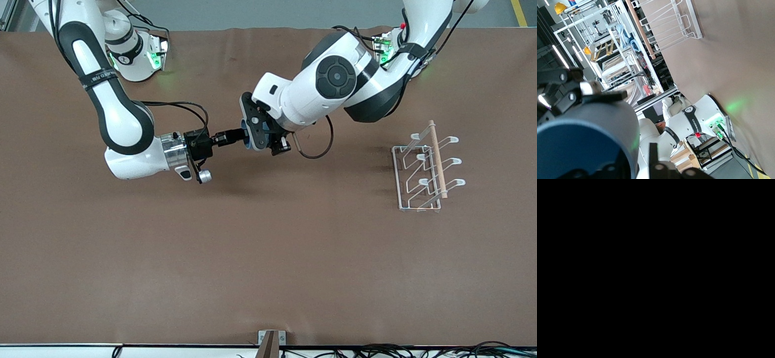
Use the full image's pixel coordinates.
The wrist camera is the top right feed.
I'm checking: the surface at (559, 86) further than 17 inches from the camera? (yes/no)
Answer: no
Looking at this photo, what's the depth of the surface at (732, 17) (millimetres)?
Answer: The camera is 452 millimetres from the surface at (732, 17).
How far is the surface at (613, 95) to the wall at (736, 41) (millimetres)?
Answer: Roughly 421 millimetres.
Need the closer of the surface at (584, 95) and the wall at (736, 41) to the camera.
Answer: Should be the surface at (584, 95).
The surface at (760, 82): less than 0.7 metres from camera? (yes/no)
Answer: yes
